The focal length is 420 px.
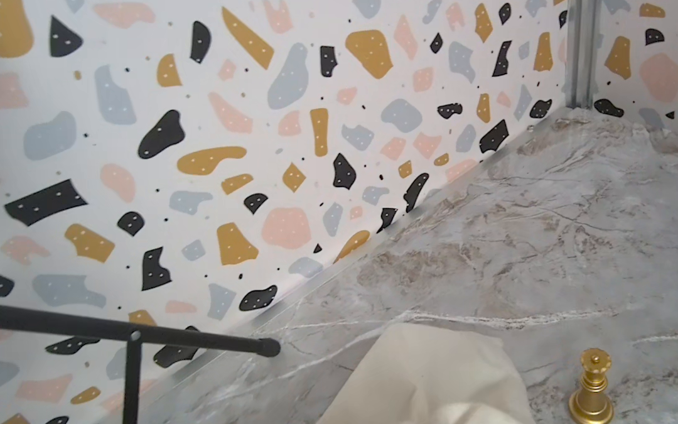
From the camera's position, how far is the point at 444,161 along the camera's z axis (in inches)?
24.19

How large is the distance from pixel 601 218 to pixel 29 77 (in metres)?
0.53

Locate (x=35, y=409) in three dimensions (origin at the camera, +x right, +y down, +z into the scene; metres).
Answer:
(-0.292, 0.181, 0.421)

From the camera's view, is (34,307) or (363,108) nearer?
(34,307)

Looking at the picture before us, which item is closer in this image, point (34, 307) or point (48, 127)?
point (48, 127)

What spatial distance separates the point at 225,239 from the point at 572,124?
0.49 meters

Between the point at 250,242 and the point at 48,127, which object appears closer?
the point at 48,127

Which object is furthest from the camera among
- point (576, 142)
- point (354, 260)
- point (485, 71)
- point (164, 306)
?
point (485, 71)

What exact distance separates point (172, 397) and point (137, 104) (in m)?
0.27

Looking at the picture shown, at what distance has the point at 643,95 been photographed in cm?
54.9

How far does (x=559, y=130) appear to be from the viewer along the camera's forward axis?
1.909 ft

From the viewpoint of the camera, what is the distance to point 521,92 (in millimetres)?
638

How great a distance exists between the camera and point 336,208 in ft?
1.77

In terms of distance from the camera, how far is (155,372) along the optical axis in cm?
46.5

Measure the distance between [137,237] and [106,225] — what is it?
0.03m

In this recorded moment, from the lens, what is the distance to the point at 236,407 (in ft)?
1.30

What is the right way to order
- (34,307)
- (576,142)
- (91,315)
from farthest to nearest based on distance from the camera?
(576,142)
(91,315)
(34,307)

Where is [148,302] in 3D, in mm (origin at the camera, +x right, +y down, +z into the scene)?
(-195, 91, 453)

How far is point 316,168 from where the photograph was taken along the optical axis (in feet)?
1.68

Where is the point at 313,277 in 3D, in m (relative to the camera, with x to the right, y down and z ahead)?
(-0.029, 0.078, 0.513)

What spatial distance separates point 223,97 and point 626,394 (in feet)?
1.41

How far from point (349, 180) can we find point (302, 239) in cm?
9.1

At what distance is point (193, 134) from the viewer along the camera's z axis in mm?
434
